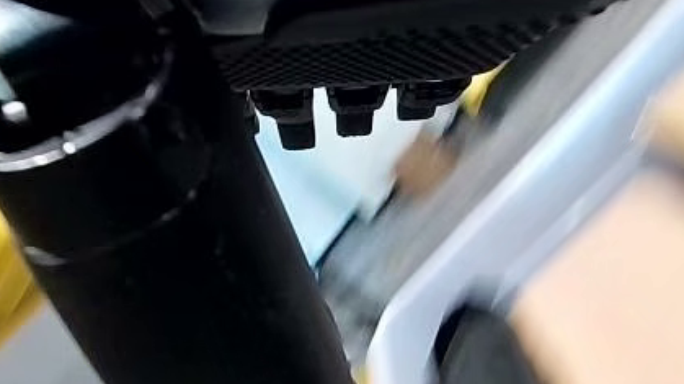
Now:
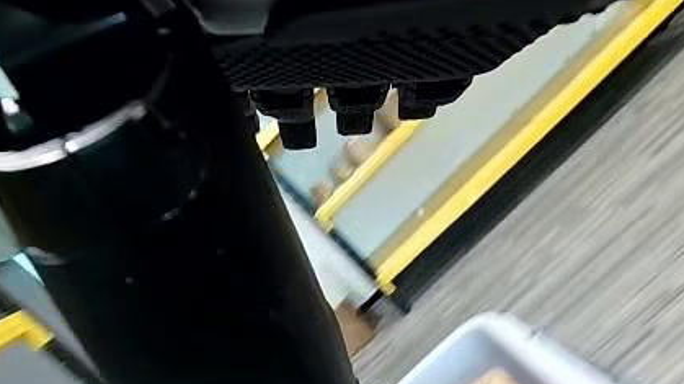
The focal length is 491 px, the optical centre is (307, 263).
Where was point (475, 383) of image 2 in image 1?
out of view
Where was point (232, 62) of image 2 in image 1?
on the gripper
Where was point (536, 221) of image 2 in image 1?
out of view
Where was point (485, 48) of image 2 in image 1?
on the gripper
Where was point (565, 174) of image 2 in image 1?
out of view
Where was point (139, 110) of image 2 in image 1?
on the gripper
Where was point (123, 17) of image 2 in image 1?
on the gripper
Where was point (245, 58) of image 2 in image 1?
on the gripper
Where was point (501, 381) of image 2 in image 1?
out of view
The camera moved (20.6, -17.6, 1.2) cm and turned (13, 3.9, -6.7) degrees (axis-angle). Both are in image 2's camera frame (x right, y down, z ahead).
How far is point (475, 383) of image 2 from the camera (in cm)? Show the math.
In image 1: out of view, so can't triangulate
Depth ≈ 51.8 cm
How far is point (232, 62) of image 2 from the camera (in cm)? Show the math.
In image 1: it moves with the camera, so can't triangulate
Depth ≈ 6.5 cm
